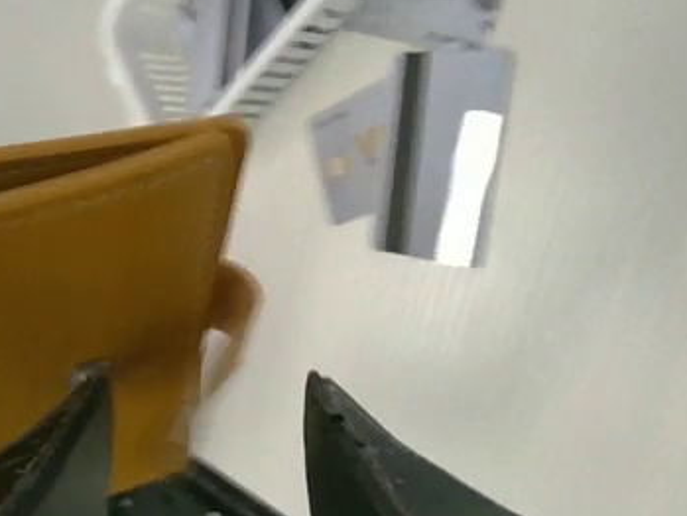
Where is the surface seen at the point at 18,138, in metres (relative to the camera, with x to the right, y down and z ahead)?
(-0.237, -0.088, 0.541)

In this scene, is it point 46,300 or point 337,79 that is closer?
point 46,300

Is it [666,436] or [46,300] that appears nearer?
[46,300]

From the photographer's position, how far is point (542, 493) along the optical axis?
30.6cm

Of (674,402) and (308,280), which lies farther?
(308,280)

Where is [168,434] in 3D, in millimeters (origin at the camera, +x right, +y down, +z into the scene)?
(-38, 38, 164)

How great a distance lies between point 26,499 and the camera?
3.22 inches

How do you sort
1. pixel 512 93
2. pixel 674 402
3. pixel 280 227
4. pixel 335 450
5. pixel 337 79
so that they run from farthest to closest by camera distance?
pixel 280 227
pixel 337 79
pixel 512 93
pixel 674 402
pixel 335 450

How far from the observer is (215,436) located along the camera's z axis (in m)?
0.418

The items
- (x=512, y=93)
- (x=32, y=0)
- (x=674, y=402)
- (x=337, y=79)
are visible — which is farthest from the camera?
(x=32, y=0)

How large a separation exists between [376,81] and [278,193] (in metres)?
0.075

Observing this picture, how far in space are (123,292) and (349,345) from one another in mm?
241

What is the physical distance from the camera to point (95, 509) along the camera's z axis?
0.114 m

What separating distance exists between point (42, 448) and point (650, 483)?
0.241 m

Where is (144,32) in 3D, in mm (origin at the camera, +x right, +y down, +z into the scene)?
(-108, -122, 412)

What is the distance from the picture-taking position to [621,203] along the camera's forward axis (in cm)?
28.7

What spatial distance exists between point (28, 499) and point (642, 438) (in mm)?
247

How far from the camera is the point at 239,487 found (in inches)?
16.11

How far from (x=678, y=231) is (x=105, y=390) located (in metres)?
0.213

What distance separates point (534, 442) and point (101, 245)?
23.3cm

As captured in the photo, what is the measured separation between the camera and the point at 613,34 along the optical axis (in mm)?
287

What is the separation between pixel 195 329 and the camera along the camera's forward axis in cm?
14.3

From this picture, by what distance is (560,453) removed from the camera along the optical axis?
302 mm
